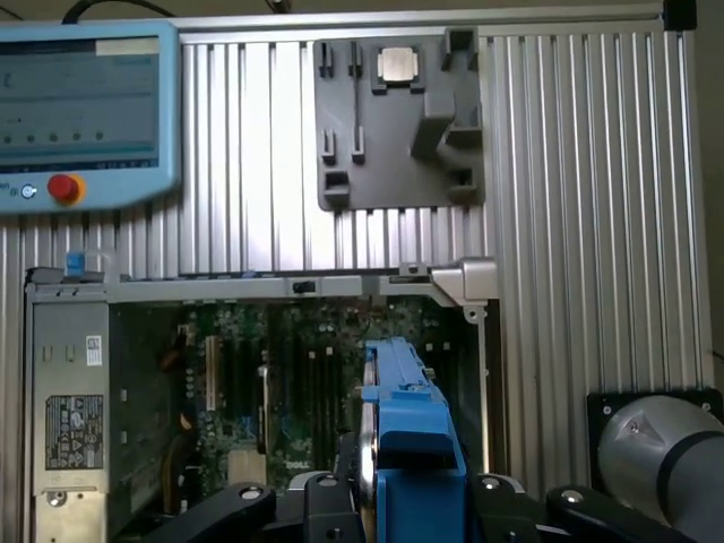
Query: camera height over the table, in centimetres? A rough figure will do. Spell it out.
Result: Fifty-five centimetres.
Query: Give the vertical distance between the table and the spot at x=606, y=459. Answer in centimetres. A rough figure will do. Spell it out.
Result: Two centimetres.
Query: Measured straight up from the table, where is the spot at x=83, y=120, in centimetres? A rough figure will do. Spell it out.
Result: Three centimetres.
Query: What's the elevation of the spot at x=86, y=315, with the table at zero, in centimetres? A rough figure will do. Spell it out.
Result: Sixteen centimetres.
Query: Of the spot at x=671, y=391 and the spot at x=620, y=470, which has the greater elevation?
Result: The spot at x=620, y=470.
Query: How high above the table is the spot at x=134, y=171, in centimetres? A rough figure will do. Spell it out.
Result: Four centimetres.
